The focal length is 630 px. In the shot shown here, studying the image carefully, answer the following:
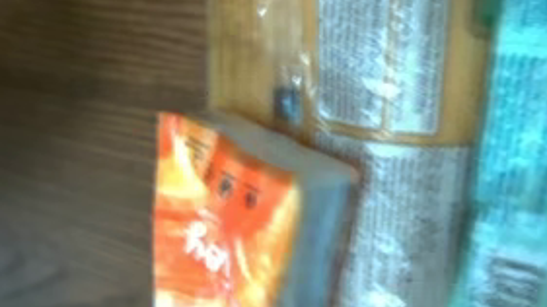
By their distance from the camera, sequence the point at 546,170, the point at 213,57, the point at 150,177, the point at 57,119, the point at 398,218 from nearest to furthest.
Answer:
the point at 546,170, the point at 398,218, the point at 213,57, the point at 150,177, the point at 57,119

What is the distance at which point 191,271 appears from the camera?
167 millimetres

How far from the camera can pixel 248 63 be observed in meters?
0.176

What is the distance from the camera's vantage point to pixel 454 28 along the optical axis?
0.480ft

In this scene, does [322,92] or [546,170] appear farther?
[322,92]

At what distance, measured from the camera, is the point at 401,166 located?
0.155m

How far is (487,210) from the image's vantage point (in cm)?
14.9

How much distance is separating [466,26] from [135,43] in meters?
0.138

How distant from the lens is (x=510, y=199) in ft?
0.472

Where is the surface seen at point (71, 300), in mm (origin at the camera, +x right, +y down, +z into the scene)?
(-95, 69, 299)

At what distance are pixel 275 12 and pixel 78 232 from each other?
16.5cm

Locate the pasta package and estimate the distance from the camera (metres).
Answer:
[359,102], 0.157 metres

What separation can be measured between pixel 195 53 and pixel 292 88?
0.072 metres

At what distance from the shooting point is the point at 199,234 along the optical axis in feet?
0.533

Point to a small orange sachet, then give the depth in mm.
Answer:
[232,269], 155 mm

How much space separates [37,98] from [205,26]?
0.102 m

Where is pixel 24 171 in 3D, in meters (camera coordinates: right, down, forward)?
(-0.115, 0.009, 0.301)

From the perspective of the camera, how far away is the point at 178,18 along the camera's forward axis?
23.1 cm

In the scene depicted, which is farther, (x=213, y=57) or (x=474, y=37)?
(x=213, y=57)
